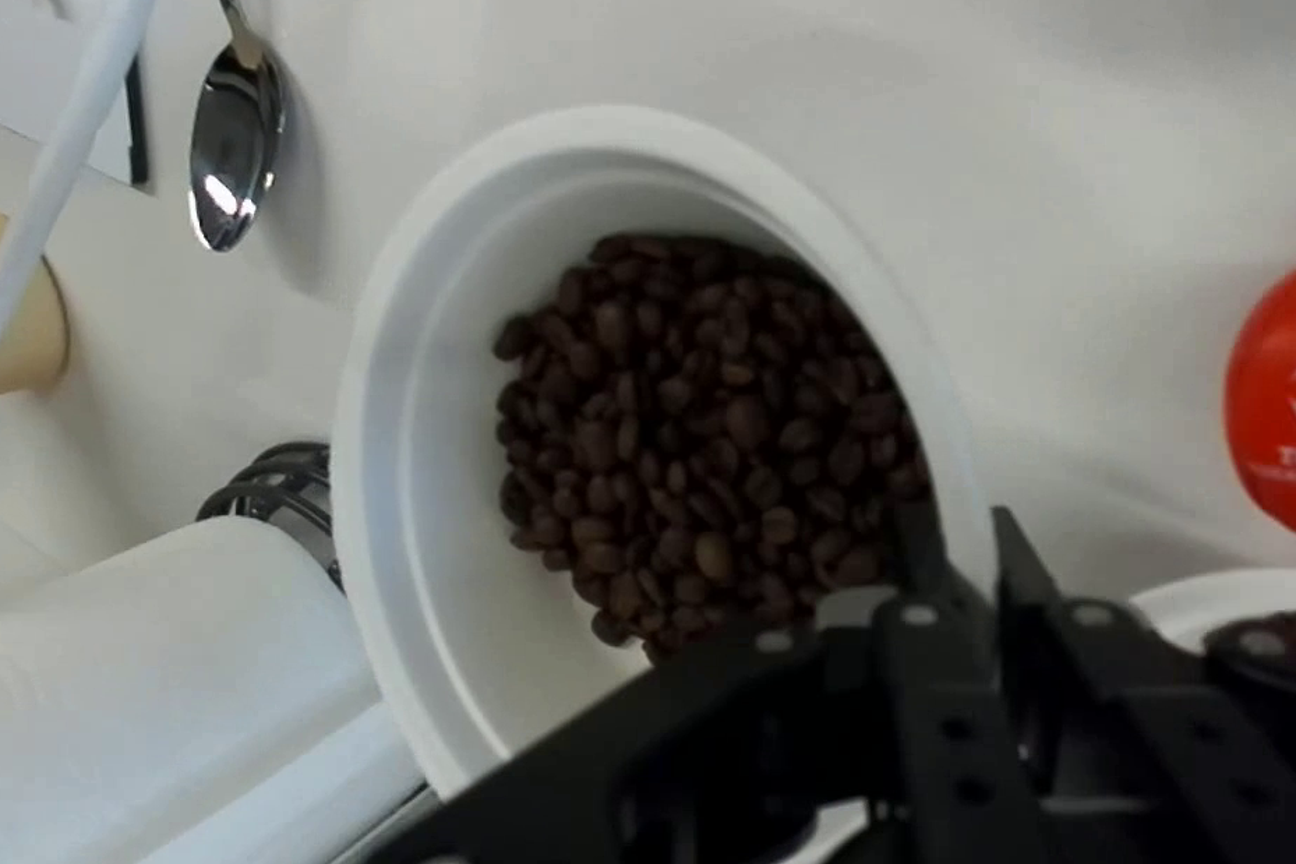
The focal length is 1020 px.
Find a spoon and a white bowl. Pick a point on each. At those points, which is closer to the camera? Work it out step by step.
Spoon: at (237, 130), depth ≈ 35.1 cm
White bowl: at (491, 665), depth ≈ 22.3 cm
Compare the depths: 22.3 < 35.1
Answer: white bowl
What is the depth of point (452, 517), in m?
0.224
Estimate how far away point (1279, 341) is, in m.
0.190
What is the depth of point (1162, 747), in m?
0.094
